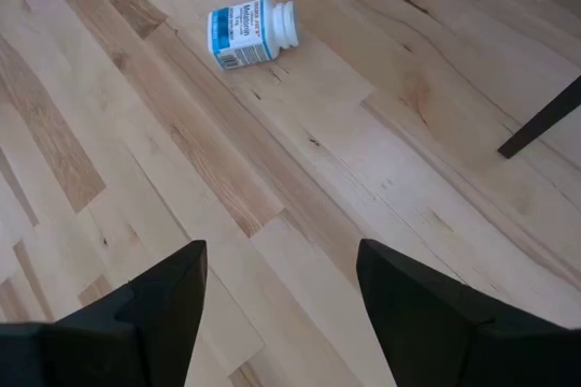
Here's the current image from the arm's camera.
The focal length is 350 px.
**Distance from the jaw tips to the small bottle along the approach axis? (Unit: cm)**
25.8cm

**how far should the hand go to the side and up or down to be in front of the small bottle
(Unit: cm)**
left 1.3cm; up 8.9cm

